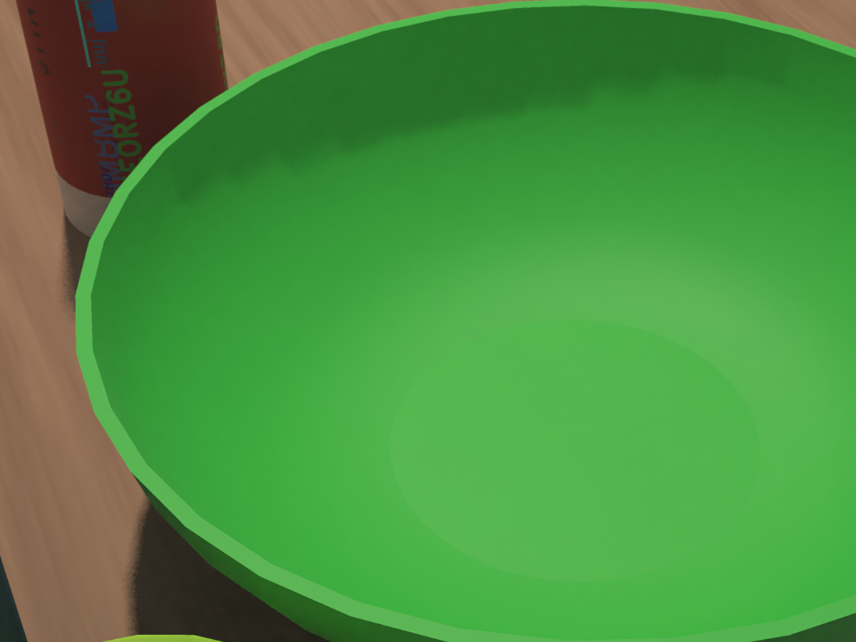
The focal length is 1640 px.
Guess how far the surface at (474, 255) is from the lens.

Around 394 mm.

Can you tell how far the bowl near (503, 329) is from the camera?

I'd estimate 382 mm.

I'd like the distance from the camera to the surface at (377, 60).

Around 388 mm.

